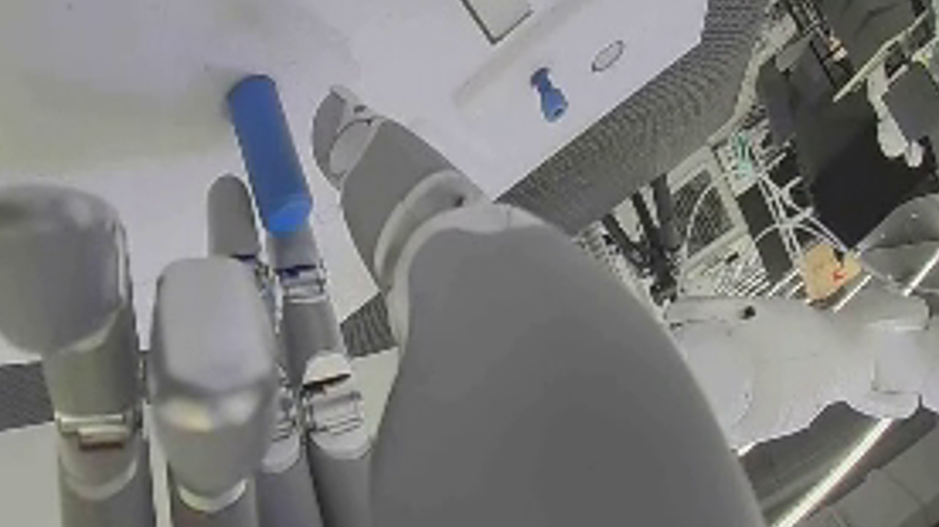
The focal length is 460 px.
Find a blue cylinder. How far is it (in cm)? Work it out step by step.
Location: (253, 103)
Opposite edges: (248, 81), (292, 231)
Span in pixels = sqrt((292 - 248)^2 + (231 - 81)^2) = 156 px
True span: about 4.3 cm
Depth = focal length * true span / span in pixels = 460 * 4.3 / 156 = 12.7 cm
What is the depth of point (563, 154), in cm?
35.6
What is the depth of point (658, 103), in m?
0.364
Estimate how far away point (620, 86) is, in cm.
28.5
